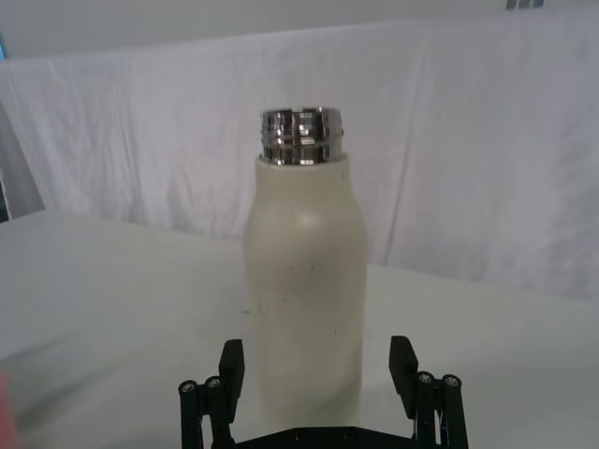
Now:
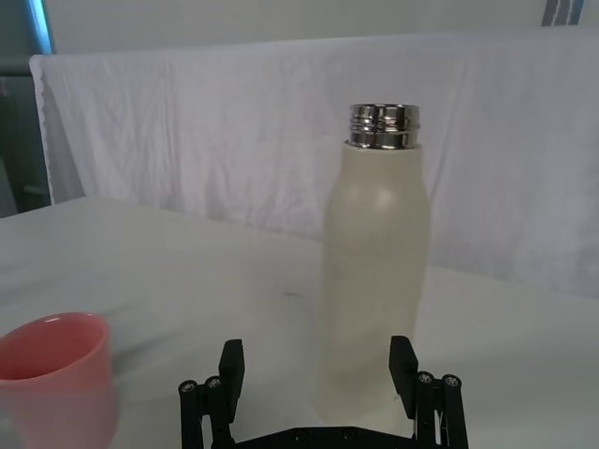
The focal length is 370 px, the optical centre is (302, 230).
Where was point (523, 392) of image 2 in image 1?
[493, 413]
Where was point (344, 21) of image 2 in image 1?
[304, 12]
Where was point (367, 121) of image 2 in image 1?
[279, 132]
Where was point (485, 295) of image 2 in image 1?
[456, 299]
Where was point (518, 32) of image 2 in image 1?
[478, 17]
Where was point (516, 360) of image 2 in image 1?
[486, 374]
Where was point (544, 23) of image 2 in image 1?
[507, 7]
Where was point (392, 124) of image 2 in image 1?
[308, 135]
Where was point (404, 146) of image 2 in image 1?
[325, 159]
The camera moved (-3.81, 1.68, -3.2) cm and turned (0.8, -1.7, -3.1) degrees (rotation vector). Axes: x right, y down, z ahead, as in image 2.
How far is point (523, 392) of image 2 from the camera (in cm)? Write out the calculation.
In image 1: (493, 413)
Lens distortion: small
With the camera's turn undone = (493, 413) rotated by (-0.8, 1.7, 3.1) degrees = (498, 433)
Parallax in y = 433 - 392 = 41 px
Pixels from centre = 433 - 230 = 203 px
Depth = (focal length · move down - pixels from centre · move ahead) / parallax = (370 · 1.68 - 203 · (-3.2)) / 41 = (621.6 - (-649.6)) / 41 = 1271.2 / 41 = 31.0 cm
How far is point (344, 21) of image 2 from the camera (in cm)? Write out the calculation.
In image 1: (304, 12)
Lens distortion: small
With the camera's turn undone = (304, 12) rotated by (-0.8, 1.7, 3.1) degrees = (326, 19)
Parallax in x = 326 - 344 = -18 px
Pixels from centre = 326 - 302 = 24 px
Depth = (focal length · move right - pixels from centre · move ahead) / parallax = (370 · (-3.81) - 24 · (-3.2)) / (-18) = (-1409.7 - (-76.8)) / (-18) = -1332.9 / (-18) = 74.1 cm
